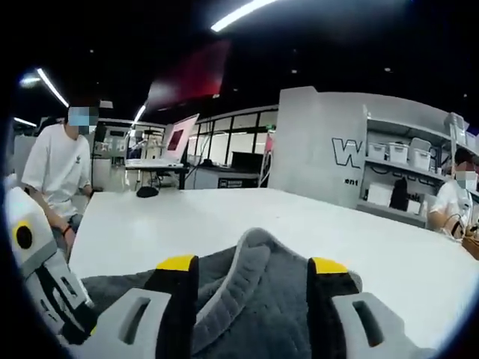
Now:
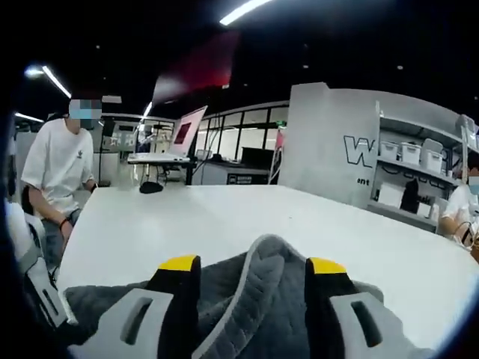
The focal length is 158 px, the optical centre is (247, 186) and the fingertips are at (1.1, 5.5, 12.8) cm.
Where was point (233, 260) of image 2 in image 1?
[225, 252]
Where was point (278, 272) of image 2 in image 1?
[264, 259]
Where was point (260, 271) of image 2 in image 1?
[248, 257]
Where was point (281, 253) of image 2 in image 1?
[267, 244]
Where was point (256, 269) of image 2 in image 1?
[245, 256]
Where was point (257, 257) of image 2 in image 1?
[246, 246]
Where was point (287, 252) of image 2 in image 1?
[273, 243]
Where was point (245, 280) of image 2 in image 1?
[236, 264]
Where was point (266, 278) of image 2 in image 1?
[254, 263]
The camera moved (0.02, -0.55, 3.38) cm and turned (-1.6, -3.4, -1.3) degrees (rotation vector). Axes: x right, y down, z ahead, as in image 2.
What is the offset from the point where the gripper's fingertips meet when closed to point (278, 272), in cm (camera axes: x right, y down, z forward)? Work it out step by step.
Match in image 1: (264, 259)
Lens distortion: too large to triangulate
Depth by eye: about 17.9 cm
Right of the camera: about 3.9 cm
Down from the camera: about 11.0 cm
Offset = (right, down, depth) - fingertips = (3.9, 11.0, 17.9) - (1.1, 5.5, 12.8) = (2.8, 5.5, 5.1) cm
If I closed now, would that point be between the fingertips? no
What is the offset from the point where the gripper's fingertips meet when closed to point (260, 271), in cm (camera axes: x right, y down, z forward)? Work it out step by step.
Match in image 1: (248, 257)
Lens distortion: too large to triangulate
Depth by eye: about 17.3 cm
Right of the camera: about 1.5 cm
Down from the camera: about 10.4 cm
Offset = (right, down, depth) - fingertips = (1.5, 10.4, 17.3) - (1.1, 5.5, 12.8) = (0.4, 4.9, 4.5) cm
If I closed now, would that point be between the fingertips? no
